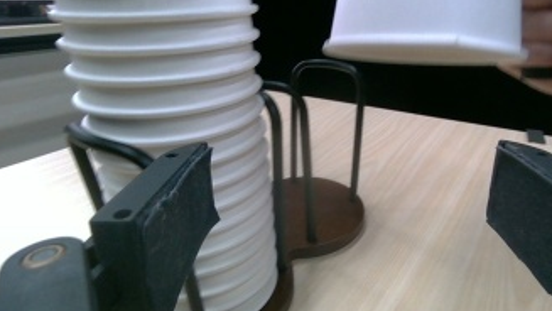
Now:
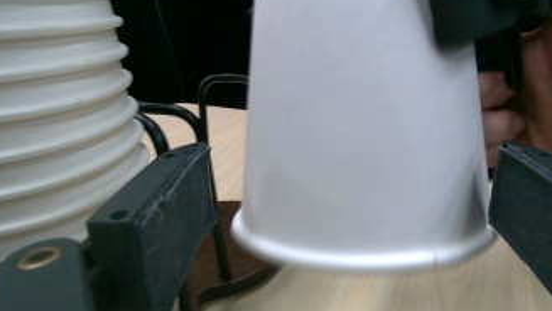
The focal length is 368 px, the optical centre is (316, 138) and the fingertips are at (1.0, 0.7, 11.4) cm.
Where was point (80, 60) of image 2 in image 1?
[233, 37]
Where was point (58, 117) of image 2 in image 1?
[216, 83]
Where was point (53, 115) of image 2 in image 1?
[214, 81]
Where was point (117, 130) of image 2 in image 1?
[250, 98]
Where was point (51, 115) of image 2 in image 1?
[213, 81]
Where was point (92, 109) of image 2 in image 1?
[237, 78]
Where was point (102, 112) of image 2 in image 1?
[242, 82]
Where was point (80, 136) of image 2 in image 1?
[228, 99]
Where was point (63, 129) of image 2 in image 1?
[218, 92]
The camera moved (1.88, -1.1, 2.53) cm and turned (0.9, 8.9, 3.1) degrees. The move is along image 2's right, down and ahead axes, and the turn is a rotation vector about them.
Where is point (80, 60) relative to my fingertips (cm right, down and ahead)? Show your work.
In image 1: (233, 37)
Lens distortion: small
Corrected for the turn = (233, 37) rotated by (-0.9, -8.9, -3.1) degrees = (165, 45)
Disparity in x = 165 - 80 = 85 px
Pixels from centre = 165 - 316 = -151 px
Depth = (focal length * move right - pixels from centre * move ahead) / disparity = (368 * 1.88 - (-151) * 2.53) / 85 = (691.84 - (-382.03)) / 85 = 1073.87 / 85 = 12.6 cm
Right of the camera = (x - centre x) * depth / focal length = (80 - 316) * 12.6 / 368 = -8.1 cm
Down from the camera = (y - centre y) * depth / focal length = (60 - 138) * 12.6 / 368 = -2.7 cm
Offset = (right, down, depth) - fingertips = (-8.1, -2.7, 12.6) - (1.0, 0.7, 11.4) = (-9.1, -3.4, 1.2) cm
Would closing now pinch that exact spot? no
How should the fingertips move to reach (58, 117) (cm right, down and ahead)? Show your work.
In image 1: (216, 83)
Lens distortion: small
Corrected for the turn = (216, 83) rotated by (-0.9, -8.9, -3.1) degrees = (149, 93)
Disparity in x = 149 - 58 = 91 px
Pixels from centre = 149 - 316 = -167 px
Depth = (focal length * move right - pixels from centre * move ahead) / disparity = (368 * 1.88 - (-167) * 2.53) / 91 = (691.84 - (-422.51)) / 91 = 1114.35 / 91 = 12.2 cm
Right of the camera = (x - centre x) * depth / focal length = (58 - 316) * 12.2 / 368 = -8.6 cm
Down from the camera = (y - centre y) * depth / focal length = (117 - 138) * 12.2 / 368 = -0.7 cm
Offset = (right, down, depth) - fingertips = (-8.6, -0.7, 12.2) - (1.0, 0.7, 11.4) = (-9.6, -1.4, 0.8) cm
Would closing now pinch that exact spot? no
